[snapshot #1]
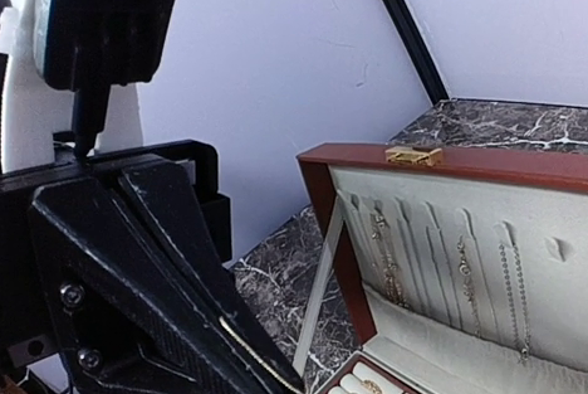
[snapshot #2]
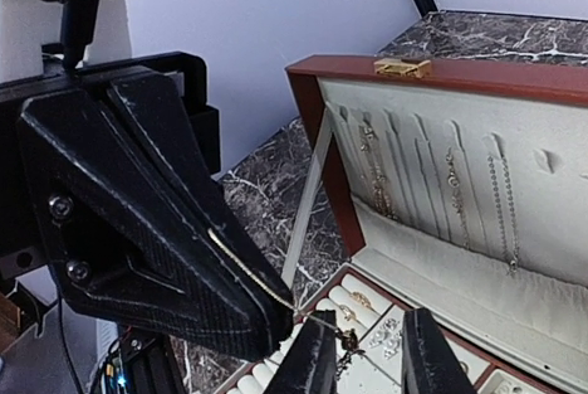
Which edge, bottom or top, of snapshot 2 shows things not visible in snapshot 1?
Bottom
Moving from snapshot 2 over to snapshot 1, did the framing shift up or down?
Up
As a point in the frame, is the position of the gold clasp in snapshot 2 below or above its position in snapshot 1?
Above
